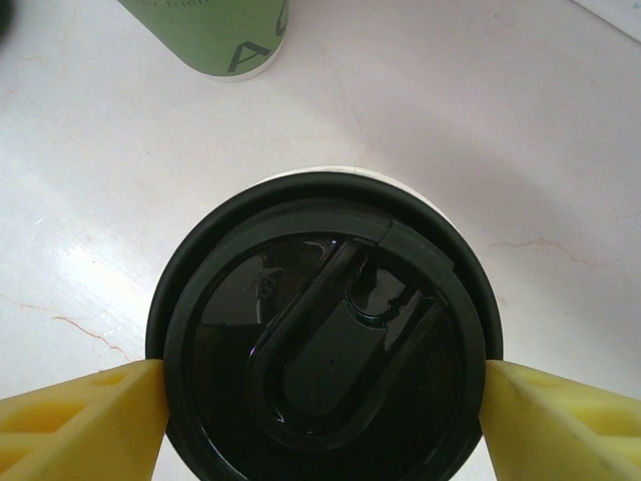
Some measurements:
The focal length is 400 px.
> Tell me how to nudge the arm so it's aiming right at the lidless green cup @ (227,39). Use centimetres.
left: 3.9, up: 7.4
> Tell me how to nudge the arm so it's aiming right at the black lid @ (324,328). Use centimetres.
left: 0.0, up: 1.8
> Estimate how much forward motion is left before the fingertips come level with the lidless green cup @ (227,39). Use centimetres. Number only.
11.0
> Could you estimate how far the black lid @ (324,328) is from the camera in centimetres? Number only.
8.4
